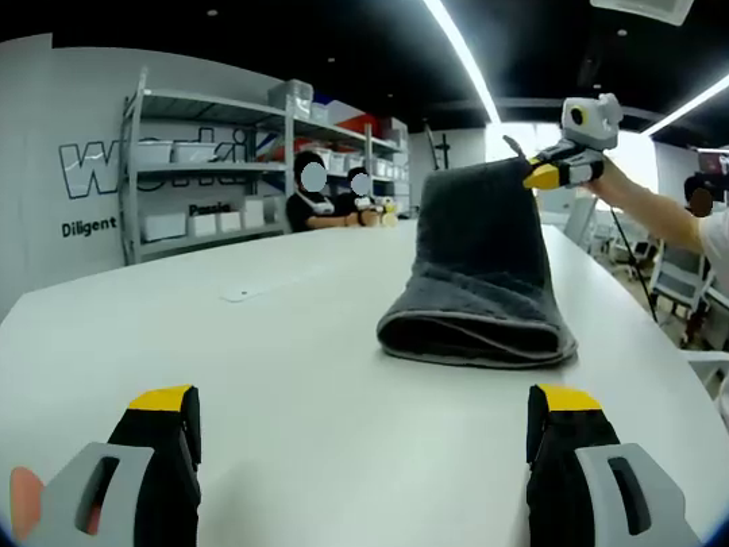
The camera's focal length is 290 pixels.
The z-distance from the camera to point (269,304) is 38 cm.
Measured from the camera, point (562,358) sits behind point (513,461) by 8 cm.
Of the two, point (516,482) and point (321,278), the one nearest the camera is point (516,482).
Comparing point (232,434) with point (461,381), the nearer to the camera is point (232,434).
